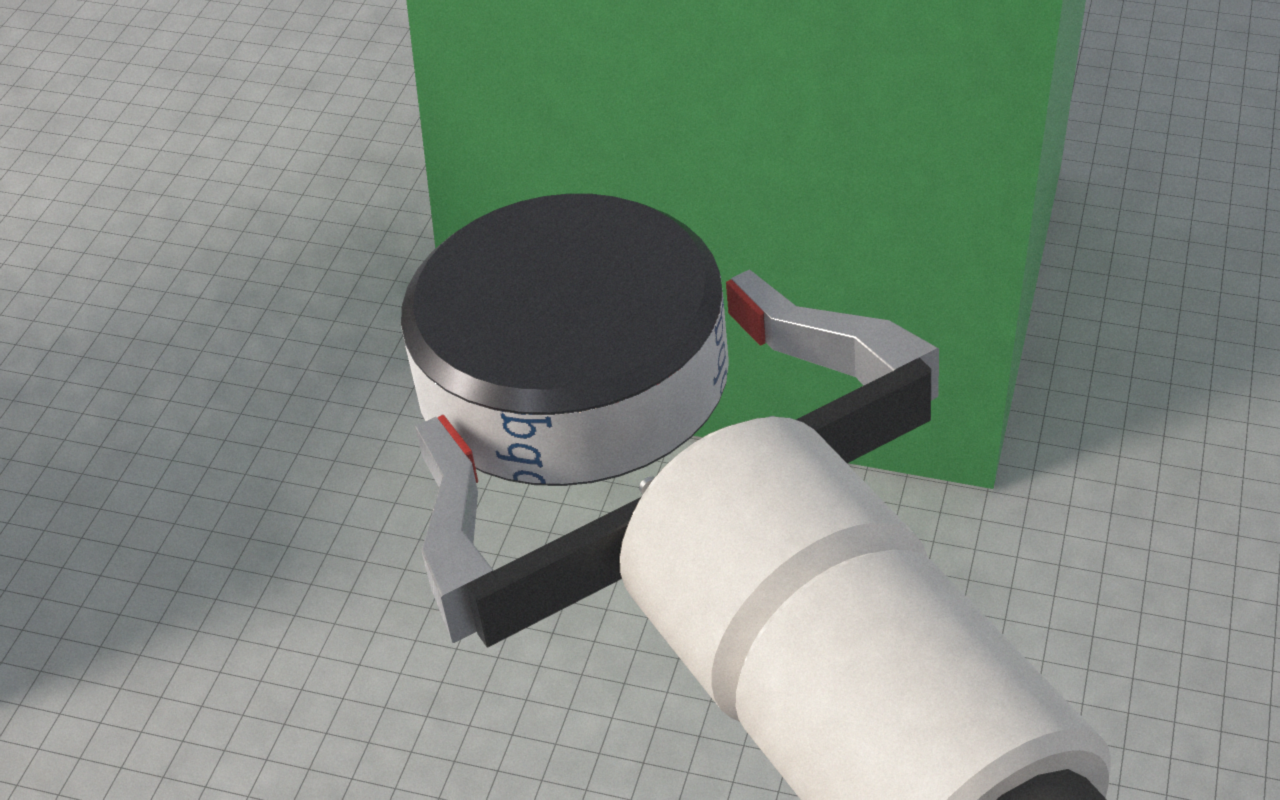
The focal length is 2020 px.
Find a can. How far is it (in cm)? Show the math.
Pixel: (568, 337)
Edges: (408, 357), (724, 322)
Span in pixels = √((724 − 408)² + (357 − 322)²) = 318 px
Real span ≈ 8.2 cm
Depth = focal length × real span ÷ span in pixels = 2020 × 8.2 ÷ 318 = 52.1 cm
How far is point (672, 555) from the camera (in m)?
0.46
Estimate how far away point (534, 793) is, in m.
1.35
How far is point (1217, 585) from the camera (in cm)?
147.5
